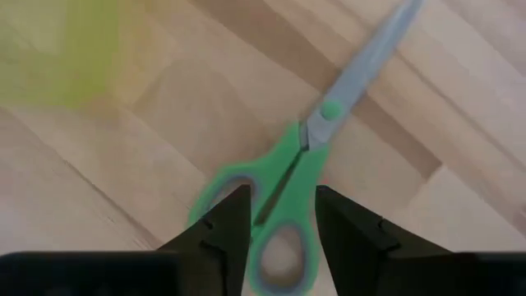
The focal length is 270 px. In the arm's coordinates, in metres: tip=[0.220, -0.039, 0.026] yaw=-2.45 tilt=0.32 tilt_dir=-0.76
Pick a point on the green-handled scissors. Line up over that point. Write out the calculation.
Green-handled scissors: pixel (300, 178)
Spot straight below the gripper: (283, 182)
Error right in the image: about 0.010 m
Error up in the image: about 0.002 m
Image right, in the arm's axes = (cos(yaw), sin(yaw)) = (cos(-2.45), sin(-2.45)) = (-0.770, -0.638)
Image up, in the arm's axes = (-sin(yaw), cos(yaw)) = (0.638, -0.770)
Move = error right * image right + error up * image up = 0.010 * (-0.770, -0.638) + 0.002 * (0.638, -0.770) = (-0.006, -0.008) m
New position = tip + move = (0.220, -0.039) + (-0.006, -0.008) = (0.214, -0.047) m
Length of the move = sqrt((-0.006)^2 + (-0.008)^2) = 0.010 m
Lined up to begin with (within 0.02 m)? 0.010 < 0.02, so yes
